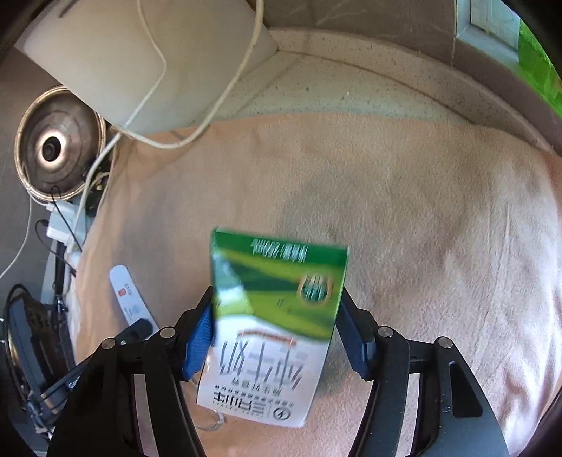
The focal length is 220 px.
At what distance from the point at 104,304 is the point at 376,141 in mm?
387

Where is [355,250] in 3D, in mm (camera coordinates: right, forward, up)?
(53, 140, -12)

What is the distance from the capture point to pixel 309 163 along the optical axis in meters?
0.17

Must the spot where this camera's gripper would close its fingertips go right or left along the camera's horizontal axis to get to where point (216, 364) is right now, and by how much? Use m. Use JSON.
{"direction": "left", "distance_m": 0.031}

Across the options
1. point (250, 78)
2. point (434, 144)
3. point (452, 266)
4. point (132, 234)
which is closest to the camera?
point (452, 266)

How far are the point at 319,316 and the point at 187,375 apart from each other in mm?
61

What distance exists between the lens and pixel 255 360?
0.09 m

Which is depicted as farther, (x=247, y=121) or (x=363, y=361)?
(x=247, y=121)

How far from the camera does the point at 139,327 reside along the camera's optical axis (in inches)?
6.60

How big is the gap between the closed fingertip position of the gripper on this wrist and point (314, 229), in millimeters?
54

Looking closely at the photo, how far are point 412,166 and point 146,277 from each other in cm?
28.0

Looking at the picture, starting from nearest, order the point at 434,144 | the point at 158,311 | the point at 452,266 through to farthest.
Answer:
1. the point at 452,266
2. the point at 434,144
3. the point at 158,311

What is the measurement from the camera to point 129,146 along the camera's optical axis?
26.7 centimetres

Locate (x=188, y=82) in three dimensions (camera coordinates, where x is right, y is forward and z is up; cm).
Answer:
(-12.7, 23.6, 21.6)

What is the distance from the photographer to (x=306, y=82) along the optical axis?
226mm

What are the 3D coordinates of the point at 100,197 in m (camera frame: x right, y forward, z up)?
(-0.343, 0.313, 0.071)

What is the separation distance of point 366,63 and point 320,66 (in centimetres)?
6.8

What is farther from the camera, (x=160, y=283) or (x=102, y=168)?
(x=102, y=168)

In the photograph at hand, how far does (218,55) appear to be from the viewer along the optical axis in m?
0.23

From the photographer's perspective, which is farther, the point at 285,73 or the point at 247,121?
the point at 285,73

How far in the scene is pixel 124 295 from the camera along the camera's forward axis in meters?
0.21

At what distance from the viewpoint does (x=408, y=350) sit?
6.1 centimetres

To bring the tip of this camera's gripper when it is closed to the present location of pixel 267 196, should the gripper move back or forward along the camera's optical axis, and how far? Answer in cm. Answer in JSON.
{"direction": "forward", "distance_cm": 4.7}

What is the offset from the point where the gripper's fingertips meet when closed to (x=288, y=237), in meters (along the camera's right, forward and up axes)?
(0.007, 0.032, 0.033)

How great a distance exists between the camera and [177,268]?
7.68 inches

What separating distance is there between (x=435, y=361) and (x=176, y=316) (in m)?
0.20

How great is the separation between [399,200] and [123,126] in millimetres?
295
